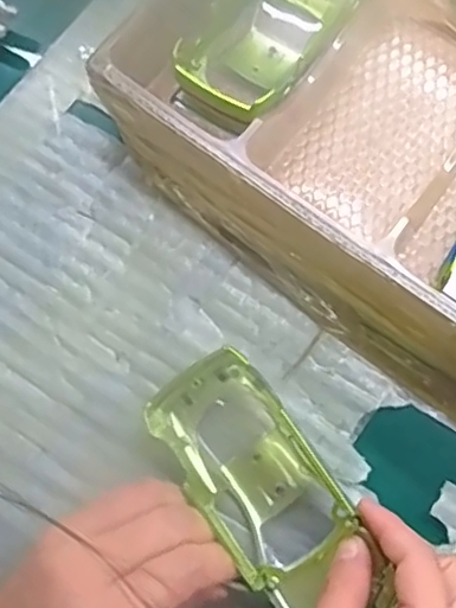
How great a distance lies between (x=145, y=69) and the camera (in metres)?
0.371

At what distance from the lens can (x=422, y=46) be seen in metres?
0.364

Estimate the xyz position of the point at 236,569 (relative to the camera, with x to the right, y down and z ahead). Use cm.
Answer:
(0.5, 10.8, 29.5)

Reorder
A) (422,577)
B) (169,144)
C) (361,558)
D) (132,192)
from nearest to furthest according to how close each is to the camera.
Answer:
(422,577)
(361,558)
(169,144)
(132,192)

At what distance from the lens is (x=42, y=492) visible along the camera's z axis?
340 mm

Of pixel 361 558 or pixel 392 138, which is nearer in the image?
pixel 361 558

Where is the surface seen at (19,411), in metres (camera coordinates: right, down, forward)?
(-0.095, 0.050, 0.348)

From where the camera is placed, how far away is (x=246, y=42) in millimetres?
365

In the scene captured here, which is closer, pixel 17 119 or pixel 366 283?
pixel 366 283

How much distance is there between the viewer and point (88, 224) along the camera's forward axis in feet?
1.202

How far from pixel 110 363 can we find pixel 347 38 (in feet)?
0.689

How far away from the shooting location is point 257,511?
1.068 ft

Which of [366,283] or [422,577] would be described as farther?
[366,283]

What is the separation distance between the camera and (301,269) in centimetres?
34.2

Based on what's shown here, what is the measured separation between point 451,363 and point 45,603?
195mm

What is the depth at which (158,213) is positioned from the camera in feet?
1.198

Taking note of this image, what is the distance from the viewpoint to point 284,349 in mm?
344

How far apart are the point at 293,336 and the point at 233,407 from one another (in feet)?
0.149

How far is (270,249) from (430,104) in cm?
11.7

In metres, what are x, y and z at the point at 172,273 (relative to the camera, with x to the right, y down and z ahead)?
(-0.027, -0.016, 0.357)

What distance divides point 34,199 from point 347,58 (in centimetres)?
17.9

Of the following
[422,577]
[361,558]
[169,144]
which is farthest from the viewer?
[169,144]

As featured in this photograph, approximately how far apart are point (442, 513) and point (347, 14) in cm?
26.3
